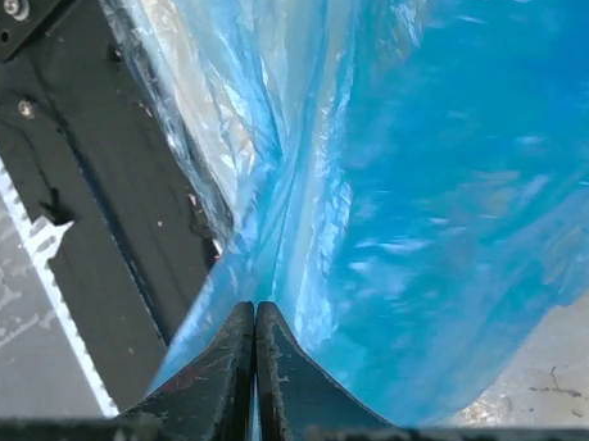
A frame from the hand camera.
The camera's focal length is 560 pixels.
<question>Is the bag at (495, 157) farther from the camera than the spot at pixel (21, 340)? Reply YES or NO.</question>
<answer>NO</answer>
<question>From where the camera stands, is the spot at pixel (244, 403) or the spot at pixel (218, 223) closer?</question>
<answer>The spot at pixel (244, 403)</answer>
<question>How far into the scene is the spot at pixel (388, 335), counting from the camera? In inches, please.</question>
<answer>8.1 inches</answer>
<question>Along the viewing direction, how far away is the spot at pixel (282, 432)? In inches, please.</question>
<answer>2.7 inches</answer>
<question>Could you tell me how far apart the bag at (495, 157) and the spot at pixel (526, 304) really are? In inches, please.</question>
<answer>2.2 inches</answer>
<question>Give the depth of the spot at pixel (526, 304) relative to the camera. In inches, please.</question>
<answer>8.3 inches</answer>
